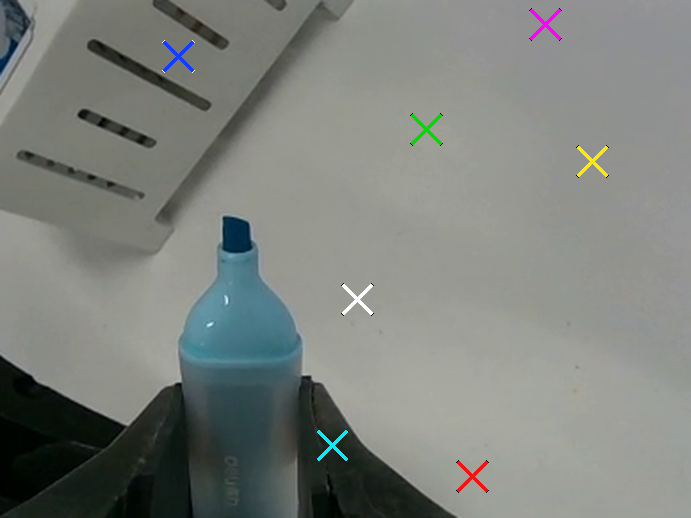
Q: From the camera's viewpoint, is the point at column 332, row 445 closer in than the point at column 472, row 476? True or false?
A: True
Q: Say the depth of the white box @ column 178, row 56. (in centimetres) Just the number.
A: 33.2
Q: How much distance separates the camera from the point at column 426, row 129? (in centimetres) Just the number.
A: 33.6
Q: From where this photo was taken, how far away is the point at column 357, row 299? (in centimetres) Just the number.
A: 33.7
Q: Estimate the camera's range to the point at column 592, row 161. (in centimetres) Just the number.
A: 29.4
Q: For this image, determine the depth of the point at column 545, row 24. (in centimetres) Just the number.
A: 31.6
